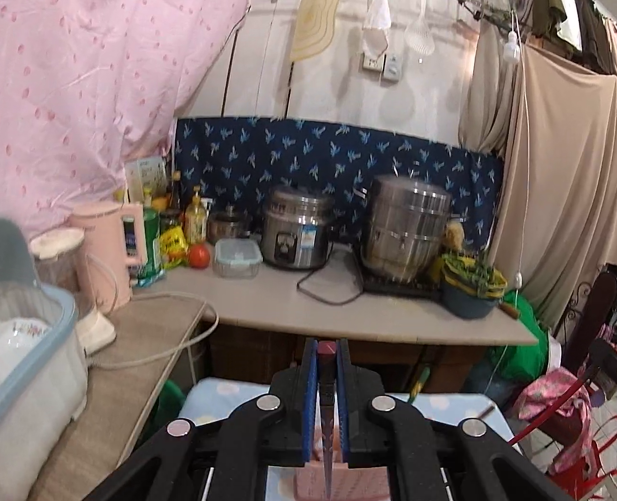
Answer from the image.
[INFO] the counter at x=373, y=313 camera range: 0.820 m.
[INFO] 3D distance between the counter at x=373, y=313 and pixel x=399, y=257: 0.200 m.
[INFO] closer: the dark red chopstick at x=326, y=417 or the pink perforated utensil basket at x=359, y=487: The dark red chopstick.
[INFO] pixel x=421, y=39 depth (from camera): 0.869 m.
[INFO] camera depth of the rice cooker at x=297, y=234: 0.947 m.
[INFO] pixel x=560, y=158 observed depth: 0.898 m.
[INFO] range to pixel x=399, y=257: 0.892 m.
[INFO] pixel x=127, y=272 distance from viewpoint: 0.636 m.
